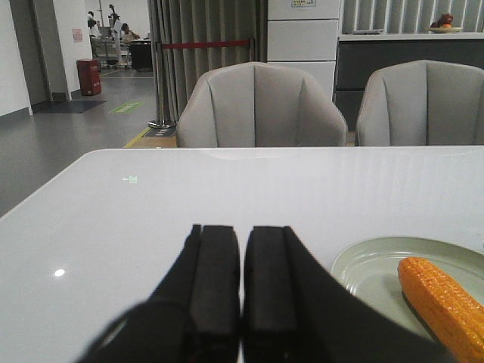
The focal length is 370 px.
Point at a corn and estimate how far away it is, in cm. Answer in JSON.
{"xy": [449, 310], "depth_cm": 30.6}
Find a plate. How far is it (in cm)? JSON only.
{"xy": [365, 268], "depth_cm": 41.7}
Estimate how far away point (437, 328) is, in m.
0.312
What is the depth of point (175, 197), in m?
0.633
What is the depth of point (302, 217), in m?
0.556
